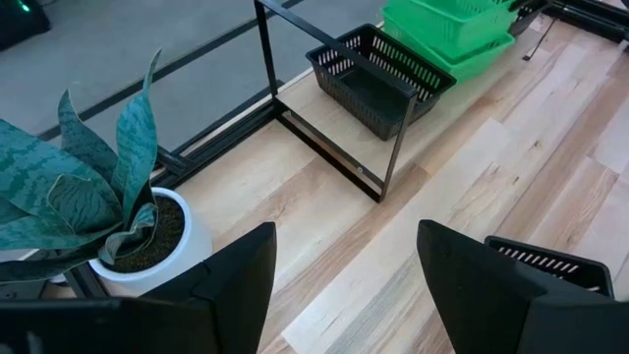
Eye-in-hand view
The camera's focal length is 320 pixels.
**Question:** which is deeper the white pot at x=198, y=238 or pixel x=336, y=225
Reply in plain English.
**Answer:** It would be pixel x=336, y=225.

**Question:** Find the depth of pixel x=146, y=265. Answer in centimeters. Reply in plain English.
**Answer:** I'd say 29.1 centimetres.

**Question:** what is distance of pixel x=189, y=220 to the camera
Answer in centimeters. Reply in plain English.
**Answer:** Depth: 31.1 centimetres.

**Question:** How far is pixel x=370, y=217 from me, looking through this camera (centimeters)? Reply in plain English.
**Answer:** The depth is 39.3 centimetres.

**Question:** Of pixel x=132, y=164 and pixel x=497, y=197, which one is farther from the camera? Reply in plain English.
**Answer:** Pixel x=497, y=197 is more distant.

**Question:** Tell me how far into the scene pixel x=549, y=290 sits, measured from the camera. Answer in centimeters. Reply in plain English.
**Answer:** 5.9 centimetres, roughly.

